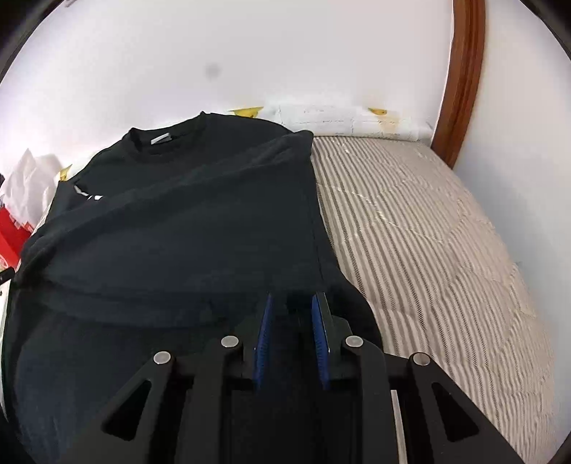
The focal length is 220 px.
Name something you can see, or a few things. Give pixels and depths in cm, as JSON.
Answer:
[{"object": "collar", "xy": [163, 141], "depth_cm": 31.9}]

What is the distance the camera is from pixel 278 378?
0.116 metres

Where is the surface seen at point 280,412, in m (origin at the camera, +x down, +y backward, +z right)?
(0.106, -0.101, -0.003)

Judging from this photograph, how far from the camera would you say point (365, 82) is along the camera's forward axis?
32.8cm

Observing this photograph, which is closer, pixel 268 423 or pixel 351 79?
pixel 268 423

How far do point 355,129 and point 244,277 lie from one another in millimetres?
317

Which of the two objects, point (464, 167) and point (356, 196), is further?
point (464, 167)

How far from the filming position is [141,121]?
13.54 inches

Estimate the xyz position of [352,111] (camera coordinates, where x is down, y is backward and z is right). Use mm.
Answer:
(-210, -339, 115)

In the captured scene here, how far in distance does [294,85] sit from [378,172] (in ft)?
0.707

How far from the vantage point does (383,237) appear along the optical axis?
0.680ft

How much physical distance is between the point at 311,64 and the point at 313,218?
11.81 inches

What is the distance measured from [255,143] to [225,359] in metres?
0.302

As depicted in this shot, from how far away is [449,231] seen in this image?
0.689ft

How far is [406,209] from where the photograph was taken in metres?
0.233

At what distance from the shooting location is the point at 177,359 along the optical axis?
0.069m

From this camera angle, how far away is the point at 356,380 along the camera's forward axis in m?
0.059

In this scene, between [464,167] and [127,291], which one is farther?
[464,167]
